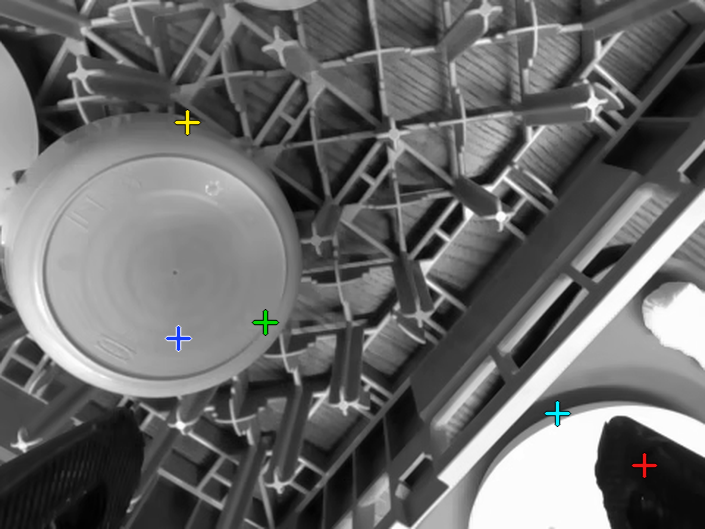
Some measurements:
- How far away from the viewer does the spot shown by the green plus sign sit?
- 18.8 cm
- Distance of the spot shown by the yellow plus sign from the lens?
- 19.3 cm
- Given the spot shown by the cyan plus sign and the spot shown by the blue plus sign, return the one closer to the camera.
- the spot shown by the blue plus sign
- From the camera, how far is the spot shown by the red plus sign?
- 7.8 cm
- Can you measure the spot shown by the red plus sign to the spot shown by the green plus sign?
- 13.9 cm
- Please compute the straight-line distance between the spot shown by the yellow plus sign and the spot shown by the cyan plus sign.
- 27.3 cm
